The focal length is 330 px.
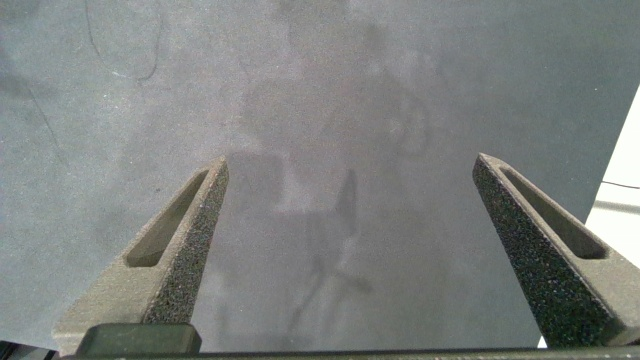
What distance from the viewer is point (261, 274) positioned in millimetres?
273

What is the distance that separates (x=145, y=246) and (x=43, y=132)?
217 mm

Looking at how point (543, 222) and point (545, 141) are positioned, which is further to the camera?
point (545, 141)

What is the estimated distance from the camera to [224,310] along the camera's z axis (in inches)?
10.60

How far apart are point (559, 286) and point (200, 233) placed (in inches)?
3.82

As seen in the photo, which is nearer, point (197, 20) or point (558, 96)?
point (197, 20)

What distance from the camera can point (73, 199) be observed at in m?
0.236

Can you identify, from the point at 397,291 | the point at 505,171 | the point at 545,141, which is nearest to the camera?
the point at 505,171

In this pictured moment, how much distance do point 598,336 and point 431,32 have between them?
275 millimetres

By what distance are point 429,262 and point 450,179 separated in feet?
0.267

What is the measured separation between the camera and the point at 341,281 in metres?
0.290

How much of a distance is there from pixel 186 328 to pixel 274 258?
0.216 meters

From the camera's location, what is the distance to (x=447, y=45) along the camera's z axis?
0.291 metres

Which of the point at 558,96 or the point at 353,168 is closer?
the point at 353,168

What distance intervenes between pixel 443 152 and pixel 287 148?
14.4 centimetres

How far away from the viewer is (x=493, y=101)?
12.09 inches

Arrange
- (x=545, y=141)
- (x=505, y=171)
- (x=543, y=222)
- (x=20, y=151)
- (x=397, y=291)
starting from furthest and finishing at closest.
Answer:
(x=545, y=141) → (x=397, y=291) → (x=20, y=151) → (x=505, y=171) → (x=543, y=222)

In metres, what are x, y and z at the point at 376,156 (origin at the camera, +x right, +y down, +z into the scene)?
(0.046, -0.021, 0.286)

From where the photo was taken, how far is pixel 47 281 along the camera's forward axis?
23.8cm

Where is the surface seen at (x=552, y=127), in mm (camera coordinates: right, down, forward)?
(230, -54, 326)

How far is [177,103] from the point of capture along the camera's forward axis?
246 millimetres

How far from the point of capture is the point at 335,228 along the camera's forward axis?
28.4cm

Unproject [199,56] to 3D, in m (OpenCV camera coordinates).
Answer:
(-0.095, -0.094, 0.246)
